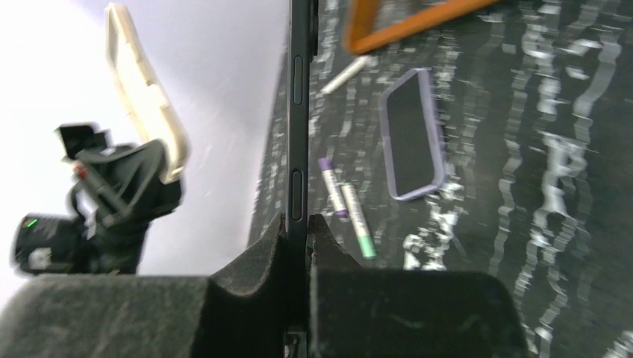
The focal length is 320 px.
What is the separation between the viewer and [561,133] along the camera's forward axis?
25.0cm

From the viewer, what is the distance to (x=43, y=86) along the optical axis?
65.8 cm

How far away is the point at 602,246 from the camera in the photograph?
218 millimetres

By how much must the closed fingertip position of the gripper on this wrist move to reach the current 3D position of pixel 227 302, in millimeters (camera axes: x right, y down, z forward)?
(-4, -2, -106)

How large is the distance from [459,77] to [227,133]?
24.73 inches

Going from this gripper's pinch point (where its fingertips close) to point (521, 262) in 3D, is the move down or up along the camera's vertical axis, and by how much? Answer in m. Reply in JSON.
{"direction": "down", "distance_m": 0.047}

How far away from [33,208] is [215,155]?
1.273ft

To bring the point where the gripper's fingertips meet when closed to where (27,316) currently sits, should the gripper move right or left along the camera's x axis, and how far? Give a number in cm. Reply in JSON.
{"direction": "left", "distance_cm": 2.0}

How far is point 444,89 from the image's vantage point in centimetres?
36.1

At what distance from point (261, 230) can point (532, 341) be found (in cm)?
62.7

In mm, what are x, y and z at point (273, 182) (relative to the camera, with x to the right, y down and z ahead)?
(-103, 0, 768)

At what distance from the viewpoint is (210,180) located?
2.726 ft

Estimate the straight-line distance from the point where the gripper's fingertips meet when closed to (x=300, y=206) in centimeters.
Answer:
3.6

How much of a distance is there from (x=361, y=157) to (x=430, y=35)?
0.182 metres

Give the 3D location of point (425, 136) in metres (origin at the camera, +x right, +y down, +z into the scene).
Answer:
(0.120, -0.050, 0.356)

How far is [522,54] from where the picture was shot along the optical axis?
11.33 inches

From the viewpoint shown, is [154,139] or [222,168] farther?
[222,168]

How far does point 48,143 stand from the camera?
2.191 ft

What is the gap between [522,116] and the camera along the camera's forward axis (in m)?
0.279

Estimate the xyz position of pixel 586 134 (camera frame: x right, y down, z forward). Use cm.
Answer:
(19.8, -3.5, 23.6)

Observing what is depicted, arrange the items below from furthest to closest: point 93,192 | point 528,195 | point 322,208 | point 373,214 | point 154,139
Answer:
point 322,208
point 373,214
point 93,192
point 154,139
point 528,195

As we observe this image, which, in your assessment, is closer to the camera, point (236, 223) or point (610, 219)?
point (610, 219)

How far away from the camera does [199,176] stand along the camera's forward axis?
817mm

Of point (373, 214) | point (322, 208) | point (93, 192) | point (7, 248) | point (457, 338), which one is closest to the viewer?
point (457, 338)

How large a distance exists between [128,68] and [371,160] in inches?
12.03

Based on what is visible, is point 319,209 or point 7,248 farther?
point 7,248

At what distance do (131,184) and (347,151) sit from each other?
0.308 meters
